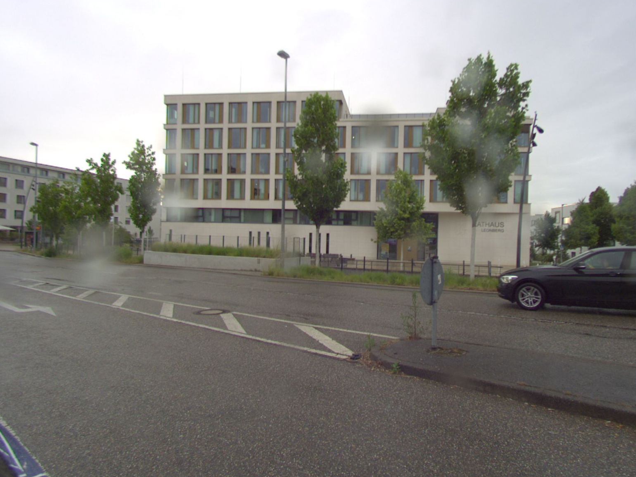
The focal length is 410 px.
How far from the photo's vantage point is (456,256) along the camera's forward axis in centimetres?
5075

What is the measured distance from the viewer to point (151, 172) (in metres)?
26.7

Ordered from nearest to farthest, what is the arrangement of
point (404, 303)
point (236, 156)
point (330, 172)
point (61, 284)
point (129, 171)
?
point (404, 303) → point (61, 284) → point (330, 172) → point (129, 171) → point (236, 156)

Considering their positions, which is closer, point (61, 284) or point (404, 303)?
point (404, 303)

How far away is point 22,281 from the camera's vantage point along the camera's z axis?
16375 millimetres

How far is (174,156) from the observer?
5596 cm

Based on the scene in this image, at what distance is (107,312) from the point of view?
915 cm

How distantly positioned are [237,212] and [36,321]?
47210 mm

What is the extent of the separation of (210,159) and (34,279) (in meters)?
39.6

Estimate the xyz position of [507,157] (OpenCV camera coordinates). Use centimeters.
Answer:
(702, -291, 1503)

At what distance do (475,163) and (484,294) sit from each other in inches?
181

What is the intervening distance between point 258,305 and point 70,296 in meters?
5.88

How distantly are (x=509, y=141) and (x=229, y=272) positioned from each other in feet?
44.3

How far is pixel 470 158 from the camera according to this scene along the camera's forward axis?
1403cm

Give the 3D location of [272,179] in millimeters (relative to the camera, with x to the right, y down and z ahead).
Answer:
(-5729, -7358, 53183)

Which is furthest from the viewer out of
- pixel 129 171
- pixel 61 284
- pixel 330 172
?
pixel 129 171

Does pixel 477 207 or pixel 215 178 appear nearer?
pixel 477 207

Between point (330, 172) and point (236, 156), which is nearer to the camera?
point (330, 172)

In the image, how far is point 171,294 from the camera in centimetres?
1224

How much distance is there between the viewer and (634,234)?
32600mm

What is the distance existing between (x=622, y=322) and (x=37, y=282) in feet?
59.0

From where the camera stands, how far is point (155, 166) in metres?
26.5

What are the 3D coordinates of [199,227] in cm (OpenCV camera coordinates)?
(-1558, -140, 5495)
